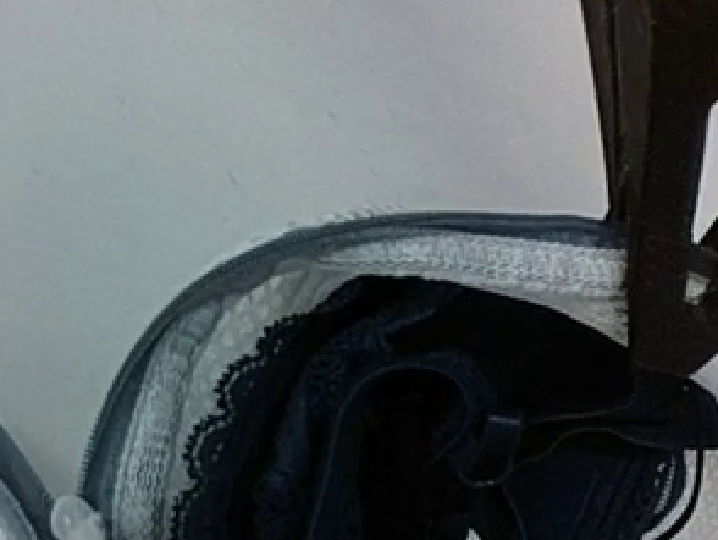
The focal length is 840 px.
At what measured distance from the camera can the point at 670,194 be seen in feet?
0.438

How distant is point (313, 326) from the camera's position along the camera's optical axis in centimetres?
16.4

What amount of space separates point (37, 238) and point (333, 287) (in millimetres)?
121

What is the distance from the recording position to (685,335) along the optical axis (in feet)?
0.505

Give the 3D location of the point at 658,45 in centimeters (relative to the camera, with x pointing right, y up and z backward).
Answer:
(4.4, 3.3, -11.5)

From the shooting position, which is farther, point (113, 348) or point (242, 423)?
point (113, 348)

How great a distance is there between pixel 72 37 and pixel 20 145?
0.054 m

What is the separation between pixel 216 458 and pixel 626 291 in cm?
8.2

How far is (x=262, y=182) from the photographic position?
0.300m

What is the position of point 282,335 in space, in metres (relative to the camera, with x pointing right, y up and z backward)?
(-0.015, -0.013, -0.160)

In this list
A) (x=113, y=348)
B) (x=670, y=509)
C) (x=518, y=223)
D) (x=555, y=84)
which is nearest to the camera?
(x=518, y=223)

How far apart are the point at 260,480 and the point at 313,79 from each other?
0.718 ft

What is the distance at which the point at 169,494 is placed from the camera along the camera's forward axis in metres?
0.144

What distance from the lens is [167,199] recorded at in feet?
0.897

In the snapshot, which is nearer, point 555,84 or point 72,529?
point 72,529

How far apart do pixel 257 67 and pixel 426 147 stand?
0.265ft

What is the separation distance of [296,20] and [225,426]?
24.3 cm

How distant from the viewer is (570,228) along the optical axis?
153mm

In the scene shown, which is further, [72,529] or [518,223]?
[518,223]

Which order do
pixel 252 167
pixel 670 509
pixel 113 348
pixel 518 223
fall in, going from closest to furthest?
pixel 518 223 < pixel 670 509 < pixel 113 348 < pixel 252 167

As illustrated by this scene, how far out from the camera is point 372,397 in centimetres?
17.1

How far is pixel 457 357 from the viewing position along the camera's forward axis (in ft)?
0.574

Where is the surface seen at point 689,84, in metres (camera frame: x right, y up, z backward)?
(0.049, 0.028, -0.118)
